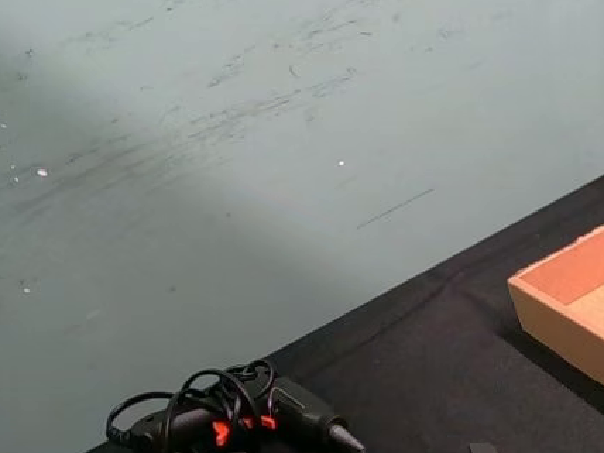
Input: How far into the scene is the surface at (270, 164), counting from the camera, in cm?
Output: roughly 69.0 cm
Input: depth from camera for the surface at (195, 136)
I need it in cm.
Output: roughly 66.0 cm
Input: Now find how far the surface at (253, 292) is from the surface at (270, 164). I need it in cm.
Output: roughly 16.9 cm
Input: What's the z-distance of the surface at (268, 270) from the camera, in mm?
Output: roughly 725 mm
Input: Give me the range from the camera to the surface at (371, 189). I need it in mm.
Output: roughly 732 mm
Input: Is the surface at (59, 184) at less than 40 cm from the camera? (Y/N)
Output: N
